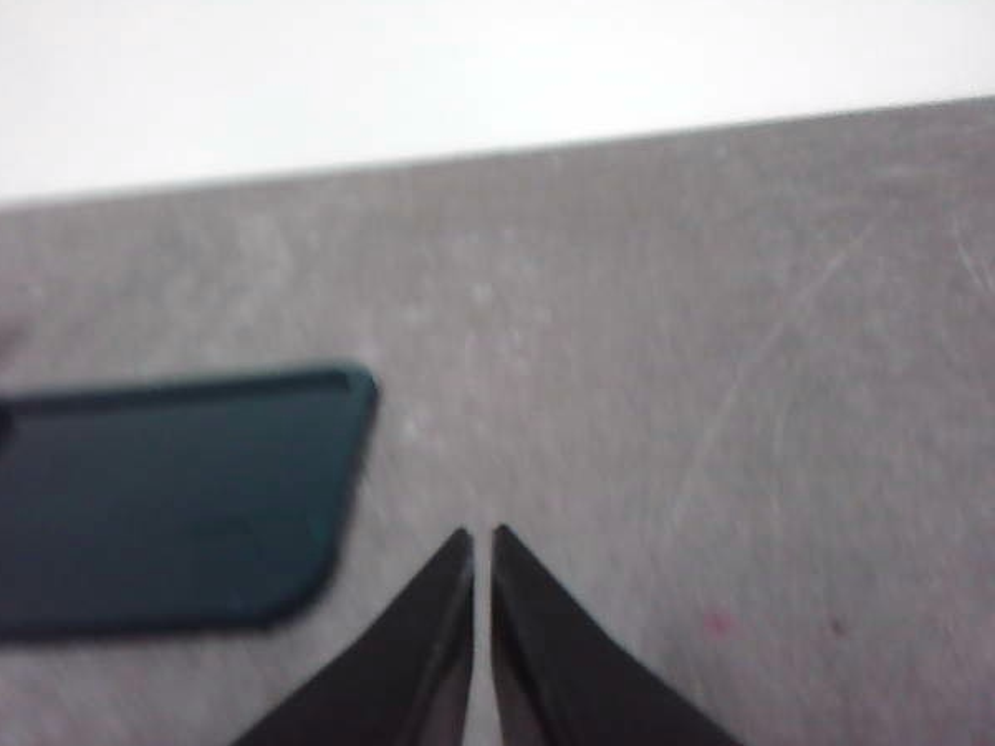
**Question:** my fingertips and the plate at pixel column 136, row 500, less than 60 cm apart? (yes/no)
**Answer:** Yes

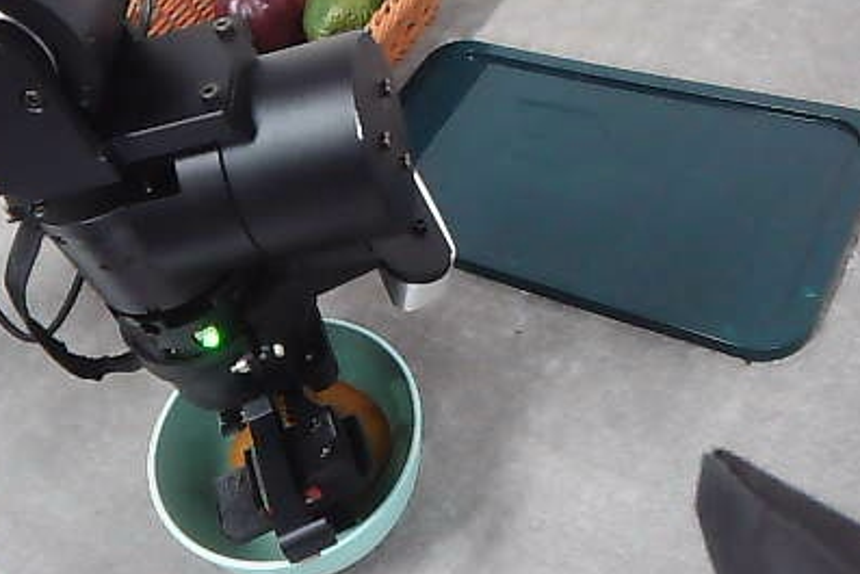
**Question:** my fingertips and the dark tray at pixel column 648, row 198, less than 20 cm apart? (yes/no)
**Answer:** No

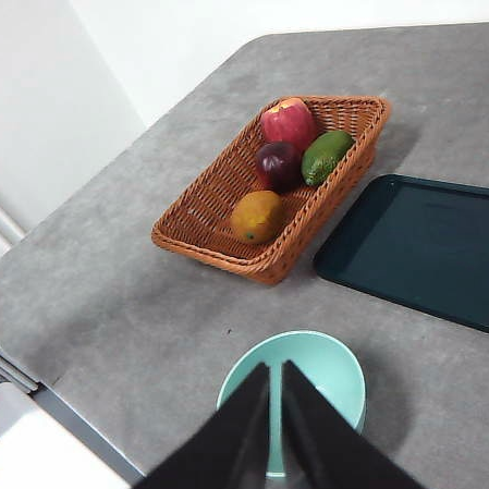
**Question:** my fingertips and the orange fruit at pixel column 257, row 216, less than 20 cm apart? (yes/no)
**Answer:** No

